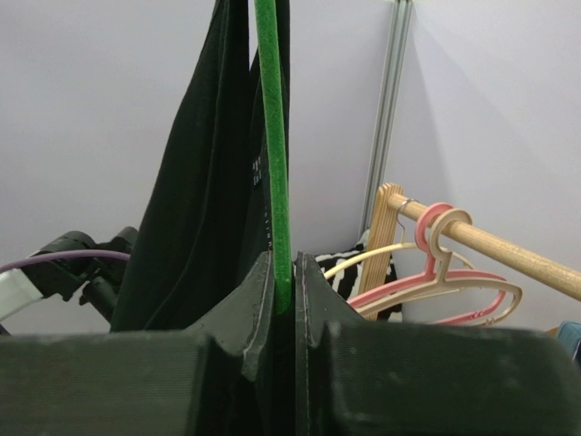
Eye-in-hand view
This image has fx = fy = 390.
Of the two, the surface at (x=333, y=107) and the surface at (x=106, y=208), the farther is the surface at (x=333, y=107).
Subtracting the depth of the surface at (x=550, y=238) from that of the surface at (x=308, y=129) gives 267 mm.
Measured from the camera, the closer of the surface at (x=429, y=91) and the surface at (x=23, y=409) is the surface at (x=23, y=409).
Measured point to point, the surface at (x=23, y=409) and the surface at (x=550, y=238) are 856 mm apart.
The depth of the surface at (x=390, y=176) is 1083 mm.
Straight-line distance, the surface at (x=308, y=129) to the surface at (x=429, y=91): 304 mm.
